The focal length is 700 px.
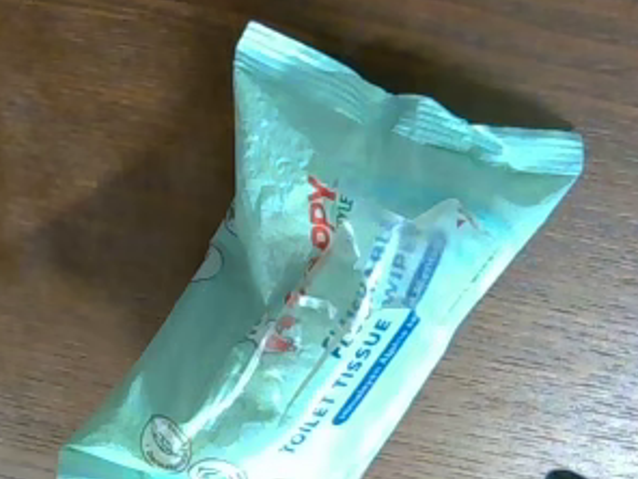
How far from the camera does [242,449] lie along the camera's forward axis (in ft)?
0.524

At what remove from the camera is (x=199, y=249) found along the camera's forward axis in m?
0.191

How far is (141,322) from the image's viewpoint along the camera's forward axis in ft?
0.655

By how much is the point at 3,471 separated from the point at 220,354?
0.388 ft

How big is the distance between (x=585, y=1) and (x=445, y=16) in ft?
0.097

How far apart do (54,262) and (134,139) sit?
0.147 feet

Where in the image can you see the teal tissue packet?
(333, 341)

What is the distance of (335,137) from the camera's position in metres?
0.149

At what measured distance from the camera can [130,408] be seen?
0.538 feet

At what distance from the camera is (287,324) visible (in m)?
0.152

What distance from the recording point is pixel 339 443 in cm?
16.3

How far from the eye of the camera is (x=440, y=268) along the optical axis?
152mm

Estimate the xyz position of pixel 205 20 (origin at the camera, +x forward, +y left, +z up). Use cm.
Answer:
(16.7, 2.8, 5.2)

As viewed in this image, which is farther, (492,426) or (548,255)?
(492,426)

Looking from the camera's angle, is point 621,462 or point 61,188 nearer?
point 61,188

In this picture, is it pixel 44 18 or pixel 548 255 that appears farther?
pixel 548 255

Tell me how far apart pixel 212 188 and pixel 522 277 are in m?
0.084

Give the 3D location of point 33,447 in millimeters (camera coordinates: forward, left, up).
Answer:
(218, 95, -69)
